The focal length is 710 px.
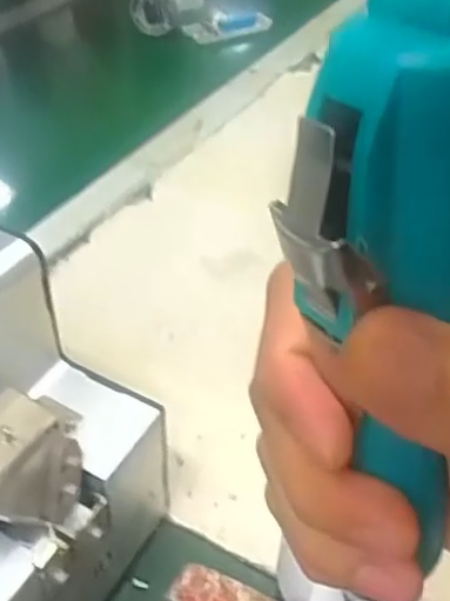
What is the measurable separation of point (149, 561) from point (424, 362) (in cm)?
24.0

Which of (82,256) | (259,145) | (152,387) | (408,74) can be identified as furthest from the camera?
(259,145)

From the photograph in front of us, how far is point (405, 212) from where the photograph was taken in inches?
5.09

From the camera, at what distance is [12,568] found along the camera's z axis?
0.258m

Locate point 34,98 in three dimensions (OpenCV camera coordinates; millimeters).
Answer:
(-301, -320, 1100)

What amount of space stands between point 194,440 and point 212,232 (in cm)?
17.6

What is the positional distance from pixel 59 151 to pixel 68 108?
2.97 inches

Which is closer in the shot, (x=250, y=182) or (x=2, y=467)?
(x=2, y=467)

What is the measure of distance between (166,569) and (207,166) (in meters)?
0.339

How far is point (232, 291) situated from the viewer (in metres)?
0.469

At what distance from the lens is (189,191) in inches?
21.74

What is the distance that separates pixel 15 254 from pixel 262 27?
2.056ft

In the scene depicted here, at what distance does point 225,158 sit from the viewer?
0.599 m

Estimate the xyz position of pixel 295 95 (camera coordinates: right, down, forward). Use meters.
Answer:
(0.070, -0.202, 0.677)

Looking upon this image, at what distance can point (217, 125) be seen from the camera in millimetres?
628

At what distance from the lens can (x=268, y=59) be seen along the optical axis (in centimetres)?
71.5

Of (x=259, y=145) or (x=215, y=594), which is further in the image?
(x=259, y=145)

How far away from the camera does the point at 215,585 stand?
29.2 centimetres

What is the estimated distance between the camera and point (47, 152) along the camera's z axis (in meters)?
1.155

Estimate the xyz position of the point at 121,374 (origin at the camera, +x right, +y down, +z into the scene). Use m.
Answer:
(-0.058, 0.041, 0.412)

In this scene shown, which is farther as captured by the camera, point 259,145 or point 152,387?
point 259,145

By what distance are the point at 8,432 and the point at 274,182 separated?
1.192 ft

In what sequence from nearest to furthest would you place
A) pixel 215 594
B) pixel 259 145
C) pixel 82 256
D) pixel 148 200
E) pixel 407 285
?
pixel 407 285 < pixel 215 594 < pixel 82 256 < pixel 148 200 < pixel 259 145
